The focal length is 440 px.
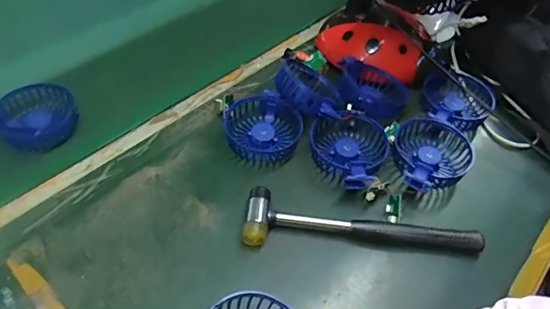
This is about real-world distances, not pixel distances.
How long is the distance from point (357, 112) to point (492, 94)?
19.2 cm

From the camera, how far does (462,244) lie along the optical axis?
0.43 meters

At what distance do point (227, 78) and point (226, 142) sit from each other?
0.12 m

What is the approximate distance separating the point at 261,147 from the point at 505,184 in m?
0.30

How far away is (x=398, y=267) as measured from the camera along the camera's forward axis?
0.44 meters

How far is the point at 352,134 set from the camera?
1.771ft

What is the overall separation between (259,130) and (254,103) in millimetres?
43

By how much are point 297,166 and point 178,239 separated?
0.530 feet

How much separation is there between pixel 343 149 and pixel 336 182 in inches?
1.80

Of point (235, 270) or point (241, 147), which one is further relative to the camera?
point (241, 147)

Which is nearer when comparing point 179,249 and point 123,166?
point 179,249

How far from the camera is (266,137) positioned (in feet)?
1.69

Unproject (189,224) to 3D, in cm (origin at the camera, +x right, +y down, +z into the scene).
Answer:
(-8.7, 7.2, 44.6)

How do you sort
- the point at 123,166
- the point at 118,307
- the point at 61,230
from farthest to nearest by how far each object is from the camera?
1. the point at 123,166
2. the point at 61,230
3. the point at 118,307

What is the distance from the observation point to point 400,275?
0.44m

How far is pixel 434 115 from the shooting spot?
53.5 cm

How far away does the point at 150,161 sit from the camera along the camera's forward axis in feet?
1.60

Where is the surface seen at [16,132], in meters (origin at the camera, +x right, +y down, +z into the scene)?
(-0.295, -0.025, 0.498)

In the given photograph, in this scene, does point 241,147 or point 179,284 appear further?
point 241,147

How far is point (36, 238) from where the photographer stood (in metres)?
0.42

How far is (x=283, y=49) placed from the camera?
636 mm

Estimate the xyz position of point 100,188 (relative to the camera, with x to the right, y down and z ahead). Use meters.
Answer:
(-0.185, 0.036, 0.462)

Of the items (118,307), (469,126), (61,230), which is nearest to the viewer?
(118,307)
